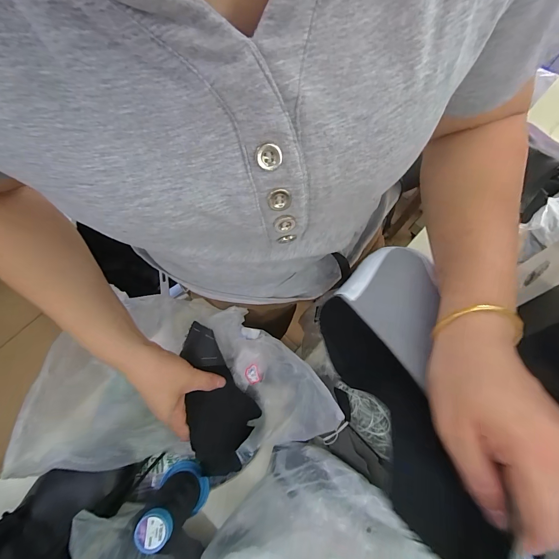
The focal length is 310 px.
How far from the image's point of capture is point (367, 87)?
0.442 feet

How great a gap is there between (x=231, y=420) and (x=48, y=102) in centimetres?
38.8

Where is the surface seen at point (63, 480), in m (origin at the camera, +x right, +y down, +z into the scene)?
(-0.248, 0.231, 0.352)

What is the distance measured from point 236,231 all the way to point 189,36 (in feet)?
0.296

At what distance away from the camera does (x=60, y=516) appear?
329mm

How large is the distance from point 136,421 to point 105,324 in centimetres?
14.6

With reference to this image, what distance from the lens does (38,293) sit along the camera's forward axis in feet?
0.918

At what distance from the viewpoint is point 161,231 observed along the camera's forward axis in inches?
6.44

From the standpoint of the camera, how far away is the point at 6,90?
12.0 centimetres

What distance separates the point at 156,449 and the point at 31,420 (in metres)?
0.129

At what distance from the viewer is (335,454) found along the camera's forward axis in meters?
0.397

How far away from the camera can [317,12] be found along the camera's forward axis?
0.395ft

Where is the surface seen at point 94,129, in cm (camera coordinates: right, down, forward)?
(-7.9, -6.4, 13.1)

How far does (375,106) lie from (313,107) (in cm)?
3.0

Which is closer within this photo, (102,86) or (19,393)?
(102,86)

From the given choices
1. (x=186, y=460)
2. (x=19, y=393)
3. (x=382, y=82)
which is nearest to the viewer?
(x=382, y=82)

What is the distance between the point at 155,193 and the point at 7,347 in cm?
146.8

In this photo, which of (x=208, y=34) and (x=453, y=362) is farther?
(x=453, y=362)

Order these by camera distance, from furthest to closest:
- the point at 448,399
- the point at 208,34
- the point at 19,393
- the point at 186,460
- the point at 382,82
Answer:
the point at 19,393 → the point at 186,460 → the point at 448,399 → the point at 382,82 → the point at 208,34

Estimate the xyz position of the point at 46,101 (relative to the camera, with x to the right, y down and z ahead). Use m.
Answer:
(-0.093, -0.071, 0.122)

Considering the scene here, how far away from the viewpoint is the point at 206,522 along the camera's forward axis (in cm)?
38.2

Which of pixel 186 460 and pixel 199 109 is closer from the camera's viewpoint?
pixel 199 109

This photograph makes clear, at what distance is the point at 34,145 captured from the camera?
0.435 ft
